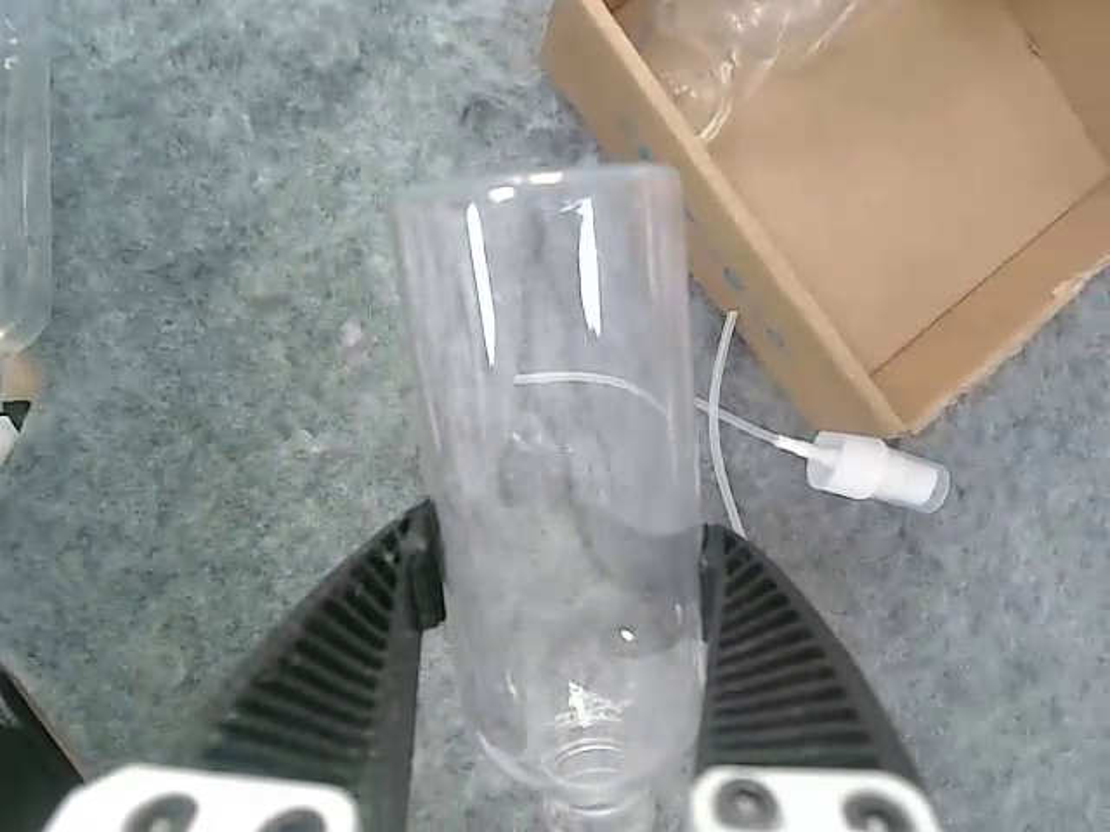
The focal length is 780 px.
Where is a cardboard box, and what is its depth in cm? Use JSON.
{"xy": [895, 212], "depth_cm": 28.6}
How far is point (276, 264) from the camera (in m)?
0.251
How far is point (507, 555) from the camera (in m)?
0.126
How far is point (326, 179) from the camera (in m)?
0.255
